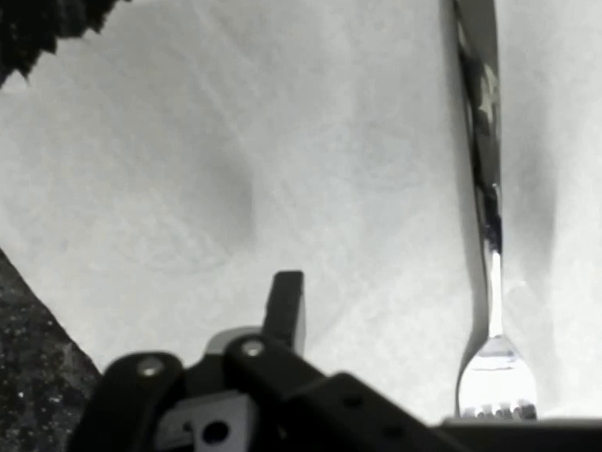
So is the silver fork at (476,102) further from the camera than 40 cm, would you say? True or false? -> false
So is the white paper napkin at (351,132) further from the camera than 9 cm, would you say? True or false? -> true
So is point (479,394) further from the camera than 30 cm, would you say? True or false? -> false
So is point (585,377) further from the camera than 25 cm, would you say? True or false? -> false
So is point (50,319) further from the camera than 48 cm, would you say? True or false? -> false
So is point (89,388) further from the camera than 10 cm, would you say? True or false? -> true
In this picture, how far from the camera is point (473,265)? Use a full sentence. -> The z-distance from the camera to point (473,265) is 18.2 cm.
